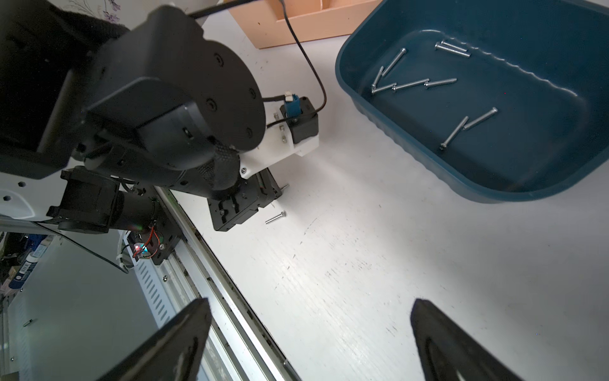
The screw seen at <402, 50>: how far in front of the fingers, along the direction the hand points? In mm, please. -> 280
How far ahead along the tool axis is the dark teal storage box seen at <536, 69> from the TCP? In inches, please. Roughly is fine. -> 8
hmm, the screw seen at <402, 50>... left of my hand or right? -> right
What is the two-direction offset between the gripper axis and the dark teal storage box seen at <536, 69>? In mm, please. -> 240 right; 93 up
